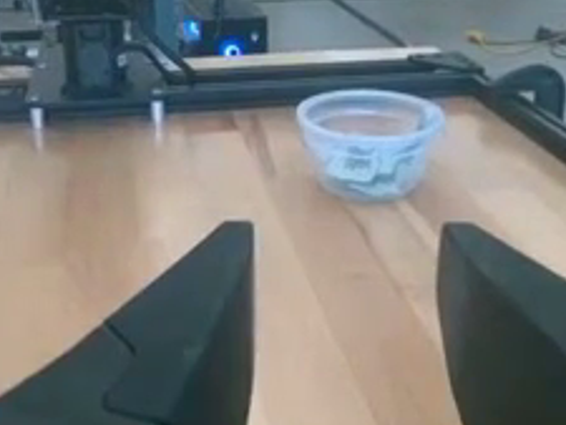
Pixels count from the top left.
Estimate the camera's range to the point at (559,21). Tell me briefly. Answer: The camera is separated from the point at (559,21) by 393.1cm.
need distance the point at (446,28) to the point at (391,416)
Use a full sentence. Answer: Between the point at (446,28) and the point at (391,416), the distance is 351.3cm.
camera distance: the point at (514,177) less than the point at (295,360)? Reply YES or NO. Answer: NO.
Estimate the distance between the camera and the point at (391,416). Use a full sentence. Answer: Relative to the camera, the point at (391,416) sits at a depth of 37.9cm.
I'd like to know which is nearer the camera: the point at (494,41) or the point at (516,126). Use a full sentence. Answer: The point at (494,41) and the point at (516,126) differ in depth, and the closer of them is the point at (516,126).
